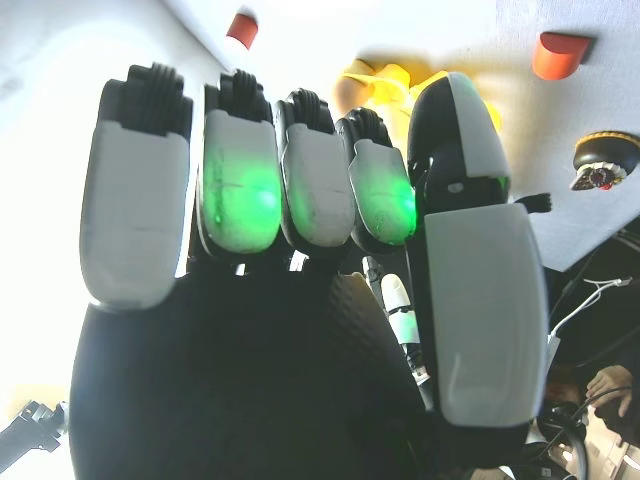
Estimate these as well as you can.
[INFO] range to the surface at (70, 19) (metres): 0.39
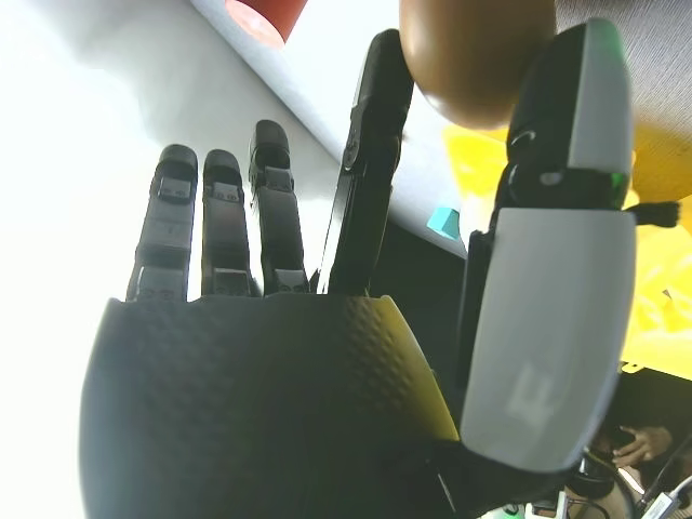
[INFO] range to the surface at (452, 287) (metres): 0.74
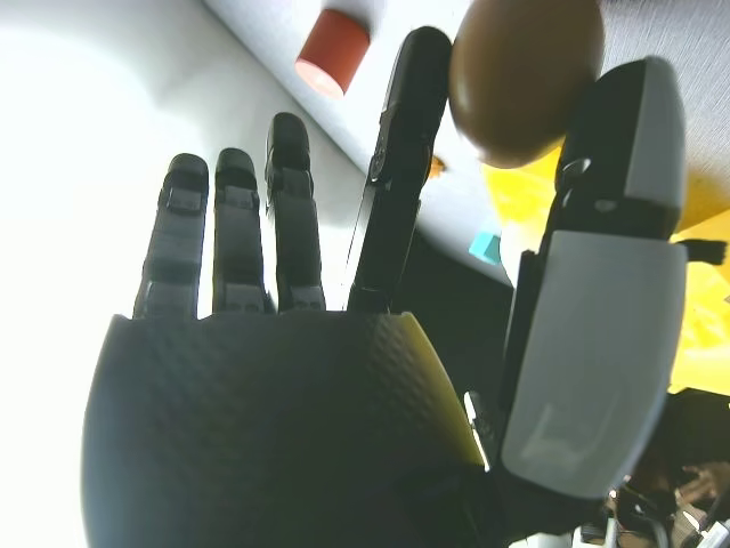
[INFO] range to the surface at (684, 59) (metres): 0.11
